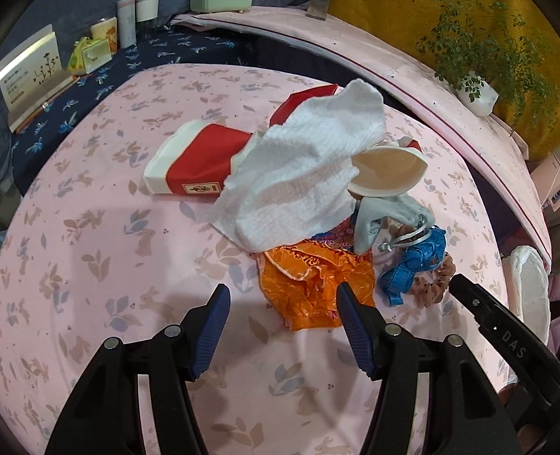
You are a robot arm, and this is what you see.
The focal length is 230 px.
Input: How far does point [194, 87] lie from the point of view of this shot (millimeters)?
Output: 264 mm.
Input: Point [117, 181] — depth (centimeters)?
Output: 16.9 cm.
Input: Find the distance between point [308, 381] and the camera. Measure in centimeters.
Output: 12.3 cm.
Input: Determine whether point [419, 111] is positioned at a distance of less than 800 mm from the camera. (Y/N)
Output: Y.
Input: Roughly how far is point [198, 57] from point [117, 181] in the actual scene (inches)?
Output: 16.9 in.
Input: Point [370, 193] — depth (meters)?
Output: 0.181 m.
